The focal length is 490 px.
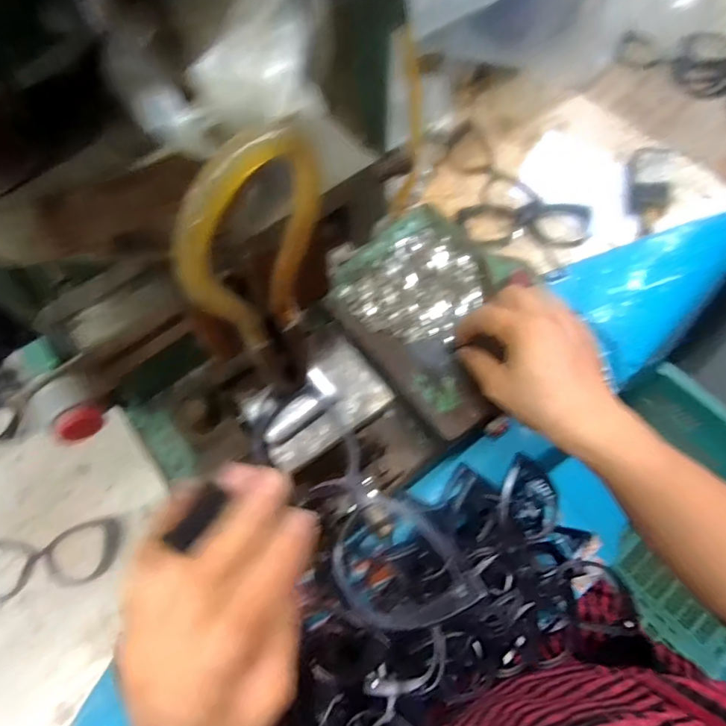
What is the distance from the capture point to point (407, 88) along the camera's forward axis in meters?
0.399

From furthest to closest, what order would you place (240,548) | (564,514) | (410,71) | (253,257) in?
(564,514) → (410,71) → (240,548) → (253,257)

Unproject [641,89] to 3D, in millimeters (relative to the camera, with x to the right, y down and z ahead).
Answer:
(454, -445, 847)

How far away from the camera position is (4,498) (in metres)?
0.449

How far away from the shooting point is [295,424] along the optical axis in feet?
0.890

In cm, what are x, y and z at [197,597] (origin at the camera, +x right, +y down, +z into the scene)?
(-6.9, 9.8, 19.6)

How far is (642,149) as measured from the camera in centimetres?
71.0

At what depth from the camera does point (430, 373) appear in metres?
0.435

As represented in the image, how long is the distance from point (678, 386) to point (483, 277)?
3.016 feet

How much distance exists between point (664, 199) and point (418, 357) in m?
0.442

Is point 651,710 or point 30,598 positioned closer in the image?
point 651,710

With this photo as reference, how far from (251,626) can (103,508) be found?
335mm

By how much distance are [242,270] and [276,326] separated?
38mm

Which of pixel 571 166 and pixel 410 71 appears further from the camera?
pixel 571 166

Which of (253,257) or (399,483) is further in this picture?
(399,483)

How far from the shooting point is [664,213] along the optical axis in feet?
2.162

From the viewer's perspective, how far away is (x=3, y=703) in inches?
15.03

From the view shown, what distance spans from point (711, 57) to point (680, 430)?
2.367ft

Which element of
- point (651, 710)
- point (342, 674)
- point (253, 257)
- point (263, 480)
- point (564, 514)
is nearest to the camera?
point (253, 257)

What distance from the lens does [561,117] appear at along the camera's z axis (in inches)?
30.88

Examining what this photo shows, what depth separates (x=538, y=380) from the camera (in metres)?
0.350

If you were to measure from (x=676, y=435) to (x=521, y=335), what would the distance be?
0.969 meters

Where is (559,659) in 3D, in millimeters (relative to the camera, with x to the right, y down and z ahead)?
(160, 244, 397)
